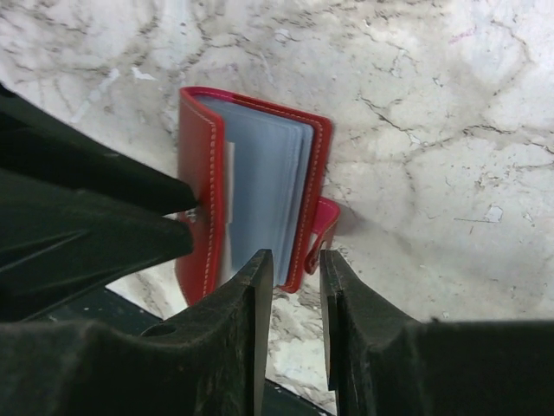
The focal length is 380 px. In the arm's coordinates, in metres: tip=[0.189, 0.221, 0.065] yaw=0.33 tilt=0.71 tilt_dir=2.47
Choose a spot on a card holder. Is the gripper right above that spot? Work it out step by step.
Card holder: at (254, 143)
Where the gripper would land: (344, 217)
Offset right in the image ≈ -0.041 m
Offset up in the image ≈ 0.038 m
Image right, in the arm's axes = (cos(yaw), sin(yaw)) = (cos(0.33), sin(0.33)) = (0.946, 0.324)
Image up, in the arm's axes = (-sin(yaw), cos(yaw)) = (-0.324, 0.946)
Move = offset right × image right + offset up × image up = -0.041 × (0.946, 0.324) + 0.038 × (-0.324, 0.946) = (-0.051, 0.023) m
New position = tip + move = (0.189, 0.221) + (-0.051, 0.023) = (0.138, 0.244) m
Length of the move = √((-0.051)² + 0.023²) = 0.056 m
Lined up (within 0.02 m)? 0.056 ≥ 0.02, so no
